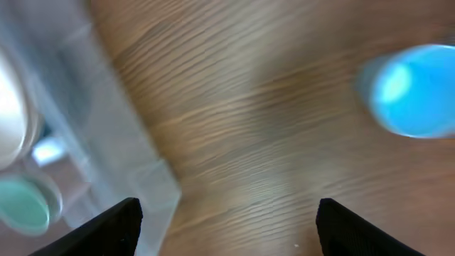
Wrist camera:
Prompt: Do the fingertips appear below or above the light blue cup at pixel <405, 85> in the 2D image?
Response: below

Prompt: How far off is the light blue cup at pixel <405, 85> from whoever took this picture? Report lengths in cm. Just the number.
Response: 25.8

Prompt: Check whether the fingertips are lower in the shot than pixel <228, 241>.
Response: no

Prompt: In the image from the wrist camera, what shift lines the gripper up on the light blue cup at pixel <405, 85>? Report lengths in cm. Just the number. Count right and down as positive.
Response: 20.3, -0.7

